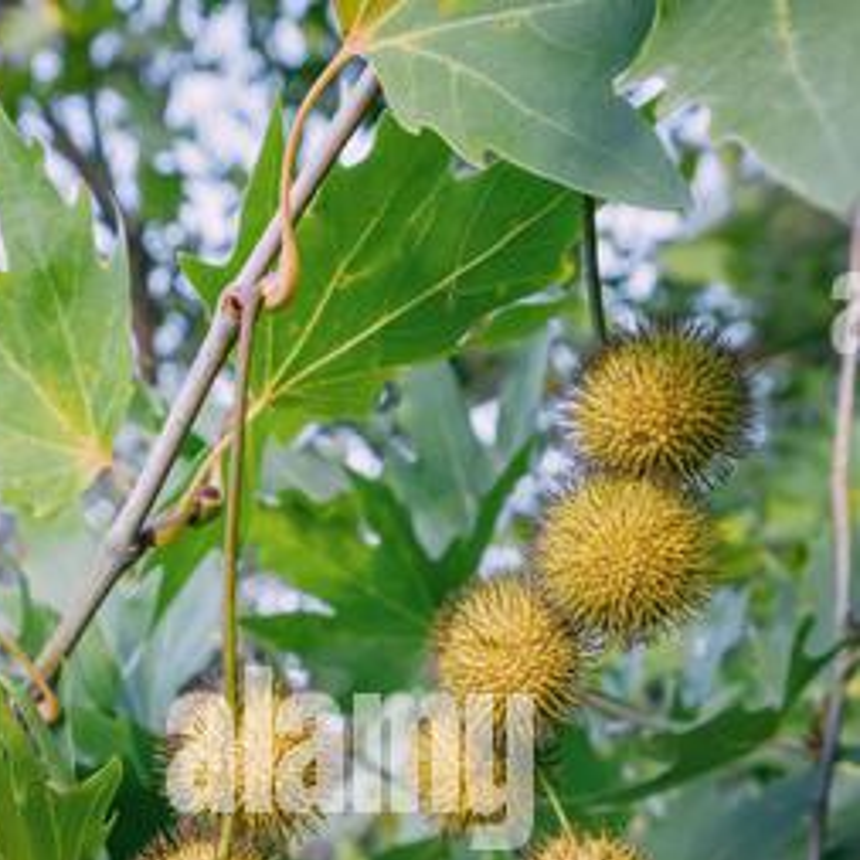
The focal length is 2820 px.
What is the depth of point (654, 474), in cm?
45.2
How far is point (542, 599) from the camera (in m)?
0.46
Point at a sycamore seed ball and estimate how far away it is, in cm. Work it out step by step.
Location: (664, 406)
Edges: (572, 416), (749, 392)
Apparent size = sqrt((749 - 572)^2 + (416 - 392)^2) = 179 px
True size ≈ 2.8 cm
Depth = focal length * true size / apparent size = 2820 * 2.8 / 179 = 44.1 cm
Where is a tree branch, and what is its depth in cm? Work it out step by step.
Location: (195, 396)
Edges: (45, 674), (365, 69)
Apparent size = sqrt((365 - 45)^2 + (674 - 69)^2) = 684 px
True size ≈ 10.8 cm
Depth = focal length * true size / apparent size = 2820 * 10.8 / 684 = 44.5 cm
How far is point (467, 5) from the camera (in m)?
0.41
